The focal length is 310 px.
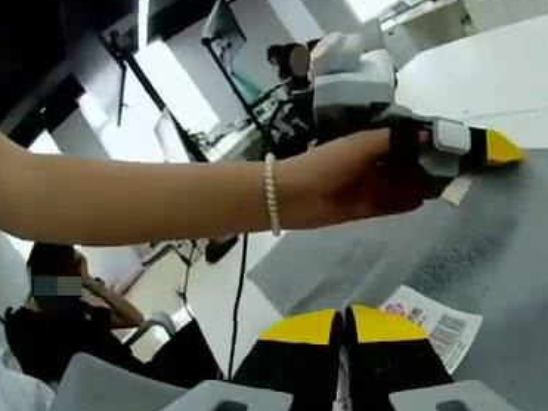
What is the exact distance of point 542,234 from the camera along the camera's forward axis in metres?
0.215

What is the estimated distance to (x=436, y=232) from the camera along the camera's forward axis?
0.328m

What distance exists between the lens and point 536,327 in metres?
0.165

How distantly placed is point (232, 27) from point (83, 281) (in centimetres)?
161.4

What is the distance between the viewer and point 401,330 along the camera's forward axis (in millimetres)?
90

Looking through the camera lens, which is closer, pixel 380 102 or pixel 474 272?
pixel 380 102

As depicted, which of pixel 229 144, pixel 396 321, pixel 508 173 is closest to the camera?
pixel 396 321

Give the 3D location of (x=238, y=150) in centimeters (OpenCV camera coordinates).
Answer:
(-27.5, -41.4, 235.0)

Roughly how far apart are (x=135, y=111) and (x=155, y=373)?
4.395 metres

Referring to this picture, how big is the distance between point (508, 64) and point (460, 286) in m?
0.578

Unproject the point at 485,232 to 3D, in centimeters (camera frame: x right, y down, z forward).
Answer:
(21.7, 3.5, 27.3)

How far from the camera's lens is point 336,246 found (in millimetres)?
448

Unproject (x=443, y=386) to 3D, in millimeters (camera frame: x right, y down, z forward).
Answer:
(38, 47, 59)

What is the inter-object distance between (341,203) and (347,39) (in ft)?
0.422

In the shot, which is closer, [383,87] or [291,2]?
[383,87]

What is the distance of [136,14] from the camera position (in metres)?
3.241

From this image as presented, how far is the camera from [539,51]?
1.438 feet

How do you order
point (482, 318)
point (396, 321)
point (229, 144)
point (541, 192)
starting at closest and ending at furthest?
point (396, 321)
point (482, 318)
point (541, 192)
point (229, 144)

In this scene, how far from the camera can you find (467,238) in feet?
0.938

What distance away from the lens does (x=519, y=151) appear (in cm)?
19.7

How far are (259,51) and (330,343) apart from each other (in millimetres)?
5188

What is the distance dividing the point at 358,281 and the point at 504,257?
17.4 centimetres

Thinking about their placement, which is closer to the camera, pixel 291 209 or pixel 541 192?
pixel 291 209
